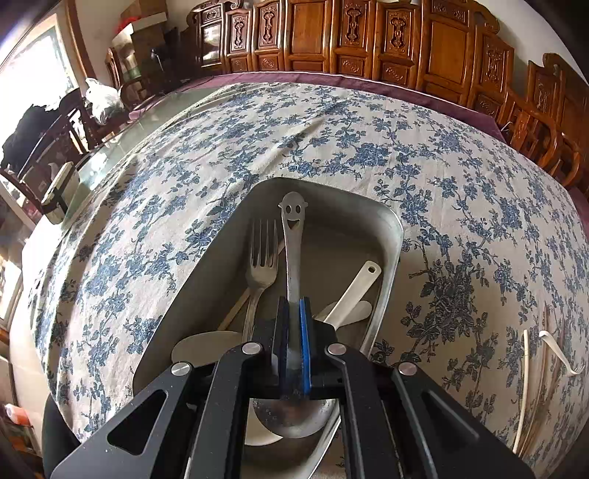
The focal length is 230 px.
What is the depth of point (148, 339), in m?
0.169
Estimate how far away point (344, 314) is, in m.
0.148
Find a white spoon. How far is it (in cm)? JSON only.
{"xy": [205, 348], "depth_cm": 14.5}
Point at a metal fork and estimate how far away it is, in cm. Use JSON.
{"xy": [262, 268], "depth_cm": 18.8}
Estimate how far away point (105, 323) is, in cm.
17.8
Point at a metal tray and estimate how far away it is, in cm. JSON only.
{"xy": [348, 228], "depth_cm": 19.4}
